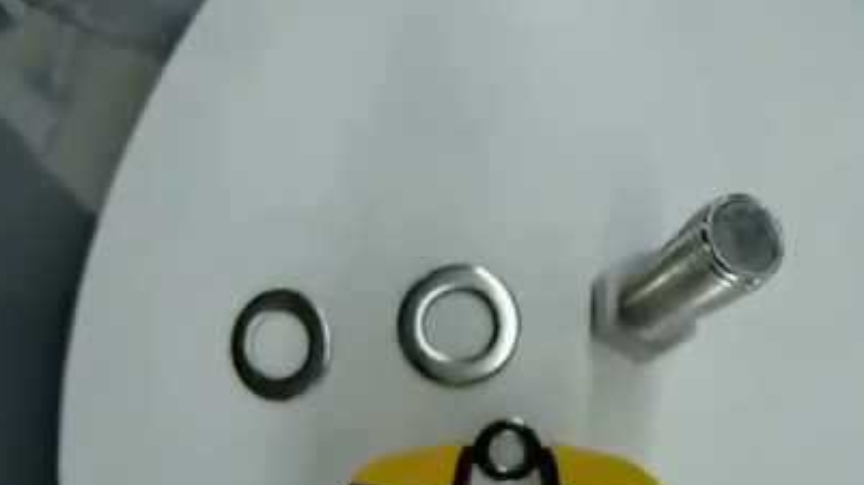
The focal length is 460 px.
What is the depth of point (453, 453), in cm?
9.9
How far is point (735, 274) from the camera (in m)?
0.07
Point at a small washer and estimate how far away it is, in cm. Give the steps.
Position in the image: (475, 281)
Edges: (399, 325), (518, 325)
Apparent size = 518 − 399 = 119 px
Physical size ≈ 3.5 cm
Depth = focal length × physical size ÷ apparent size = 460 × 3.5 ÷ 119 = 13.5 cm
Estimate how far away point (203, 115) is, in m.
0.16
